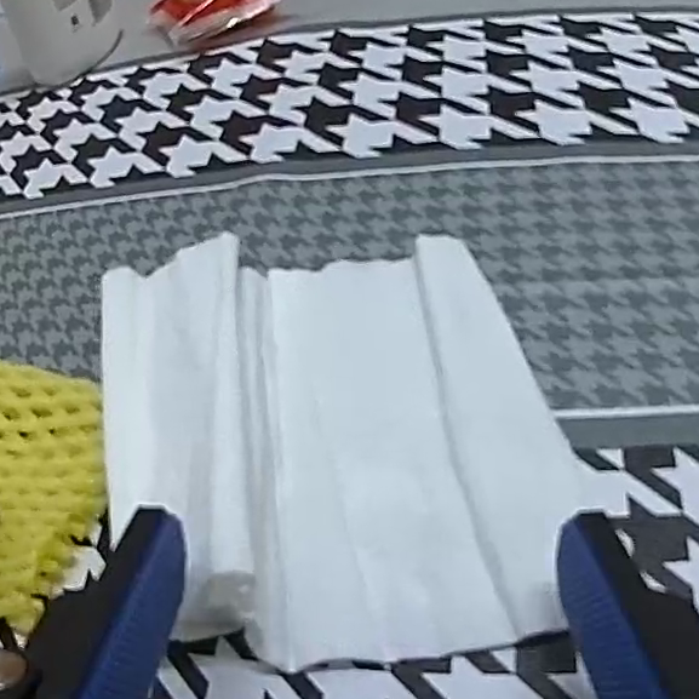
Operator: To push the white tissue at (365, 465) away from the red snack packet at (210, 6), should I put my hand on the left or right side of the white tissue, as seen from the camera?
A. right B. left
Robot: B
Operator: With y pointing up, when moving the mouse from the red snack packet at (210, 6) to the white tissue, is the vertical offset positive or negative?
A. positive B. negative
Robot: B
Operator: Suppose a pointer is wrongly resting on the white tissue instead of the red snack packet at (210, 6). To fix it, should it slide left or right in the picture?
A. left B. right
Robot: A
Operator: Suppose we store range-from-camera for the red snack packet at (210, 6) and the white tissue. Which gets the minimum of the two ranges, the white tissue or the red snack packet at (210, 6)?
A. the red snack packet B. the white tissue
Robot: B
Operator: If a depth map placed the white tissue at the distance where the red snack packet at (210, 6) really is, would the mapped distance for the white tissue be too low or too high?
A. too high B. too low
Robot: A
